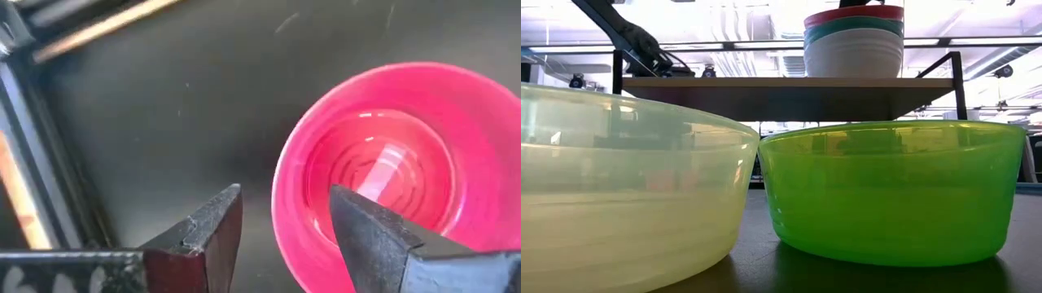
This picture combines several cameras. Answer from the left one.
(1) How far must the jaws travel forward to reach the level of the magenta bowl located at 391,172? A rough figure will do.
Solution: 42 mm
(2) Measure the sideways offset of the magenta bowl located at 391,172 from the jaws. A rough figure will do.
Solution: Right by 64 mm
